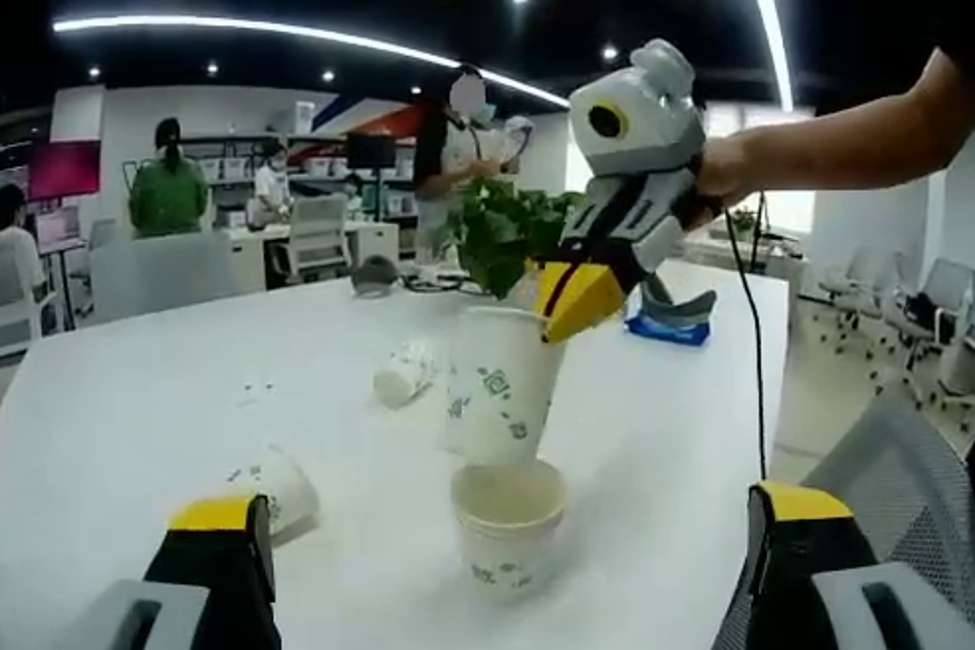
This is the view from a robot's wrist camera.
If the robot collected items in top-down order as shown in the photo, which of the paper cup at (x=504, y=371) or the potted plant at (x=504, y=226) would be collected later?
the paper cup
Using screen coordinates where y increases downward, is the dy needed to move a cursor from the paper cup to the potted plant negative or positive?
negative
